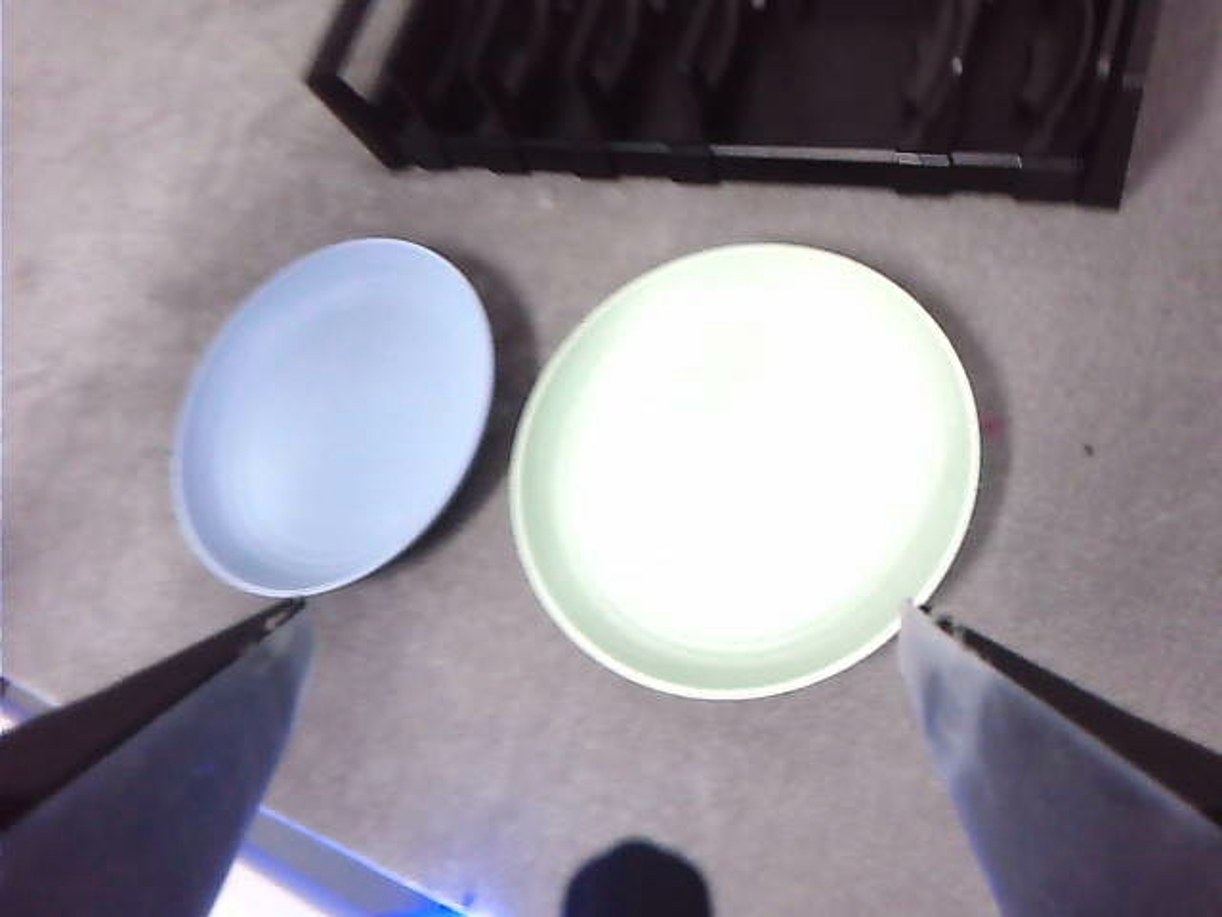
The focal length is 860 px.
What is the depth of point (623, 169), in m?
0.458
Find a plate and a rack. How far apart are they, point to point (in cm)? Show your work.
Plate: at (745, 472), depth ≈ 38.5 cm
Rack: at (927, 96), depth ≈ 38.9 cm
Gap in the image plane ≈ 18.8 cm
Depth gap = 38.9 - 38.5 = 0.4 cm
Straight-line distance = sqrt(gap in the image plane^2 + depth gap^2) = sqrt(18.8^2 + 0.4^2) = 18.8 cm
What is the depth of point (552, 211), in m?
0.474
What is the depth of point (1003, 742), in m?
0.101
